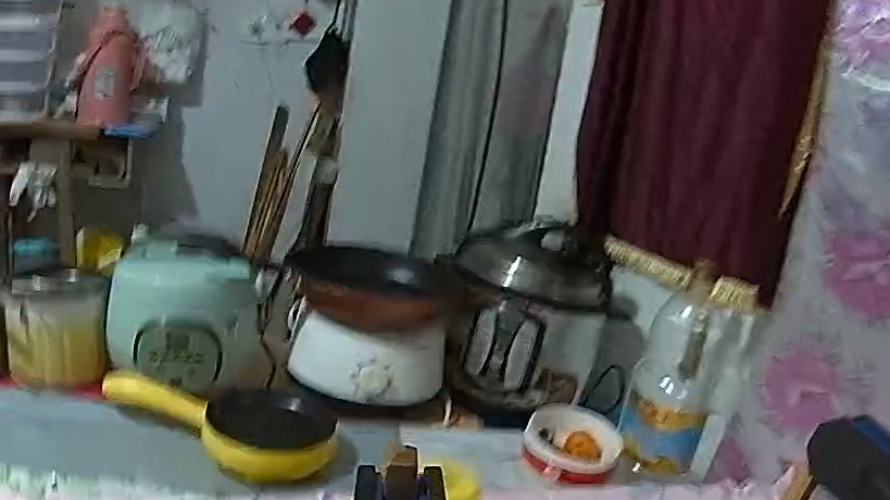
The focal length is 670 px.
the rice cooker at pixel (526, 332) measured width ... 22.6 centimeters
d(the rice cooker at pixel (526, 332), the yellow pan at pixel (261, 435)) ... 40.7 centimeters
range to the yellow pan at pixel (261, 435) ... 70.6 centimeters
